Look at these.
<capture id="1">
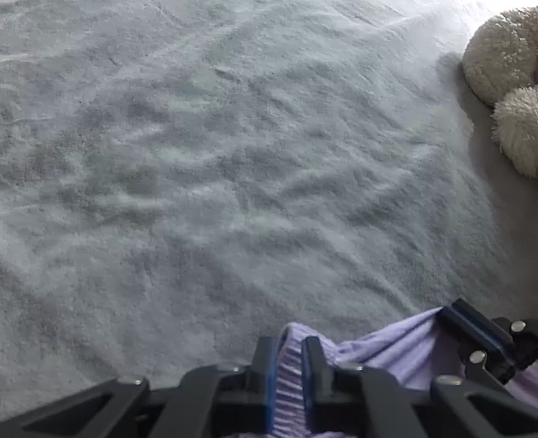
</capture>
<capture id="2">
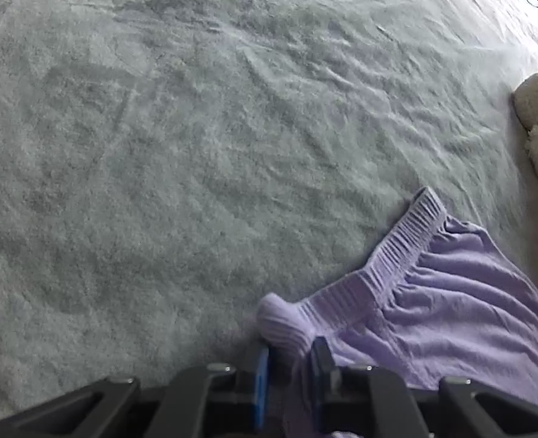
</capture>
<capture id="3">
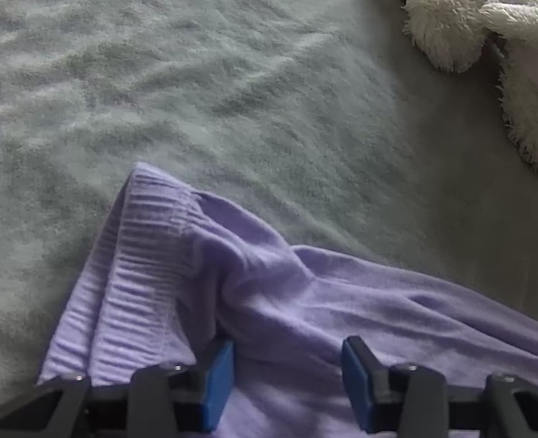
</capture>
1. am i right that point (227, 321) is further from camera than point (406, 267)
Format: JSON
{"result": false}
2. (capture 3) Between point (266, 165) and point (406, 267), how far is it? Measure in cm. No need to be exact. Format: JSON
{"result_cm": 8}
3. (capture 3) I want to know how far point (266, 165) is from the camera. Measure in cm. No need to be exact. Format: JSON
{"result_cm": 21}
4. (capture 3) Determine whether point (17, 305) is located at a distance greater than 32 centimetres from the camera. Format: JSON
{"result": false}
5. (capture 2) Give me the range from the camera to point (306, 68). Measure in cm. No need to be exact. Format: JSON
{"result_cm": 31}
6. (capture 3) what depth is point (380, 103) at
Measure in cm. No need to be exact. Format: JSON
{"result_cm": 26}
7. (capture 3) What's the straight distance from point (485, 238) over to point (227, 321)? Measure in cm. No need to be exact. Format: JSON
{"result_cm": 17}
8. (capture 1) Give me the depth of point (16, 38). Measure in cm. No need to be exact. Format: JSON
{"result_cm": 26}
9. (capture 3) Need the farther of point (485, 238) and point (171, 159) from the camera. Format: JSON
{"result": "point (485, 238)"}
